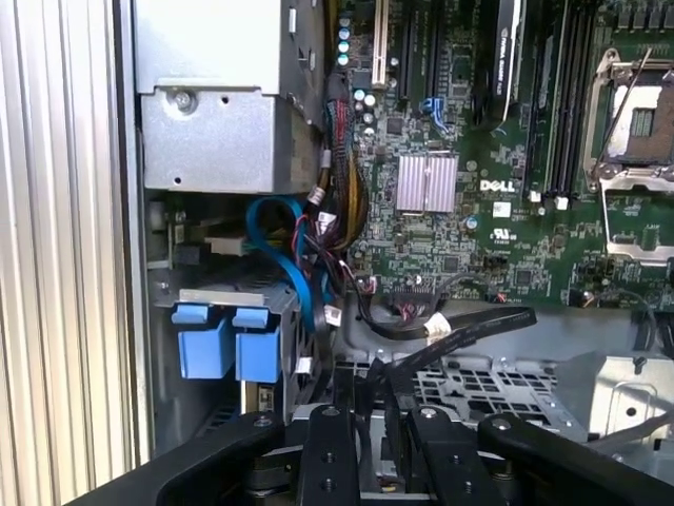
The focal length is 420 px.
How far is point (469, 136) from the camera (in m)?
0.32
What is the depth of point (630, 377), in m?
0.25
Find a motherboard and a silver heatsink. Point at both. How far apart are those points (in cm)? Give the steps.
Motherboard: at (506, 242), depth ≈ 32.6 cm
Silver heatsink: at (427, 182), depth ≈ 31.5 cm
Offset across the image ≈ 7.9 cm
Depth offset = 32.6 − 31.5 = 1.1 cm
Total distance = √(offset across the image² + depth offset²) = √(7.9² + 1.1²) = 8.0 cm
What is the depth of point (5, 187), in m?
0.38
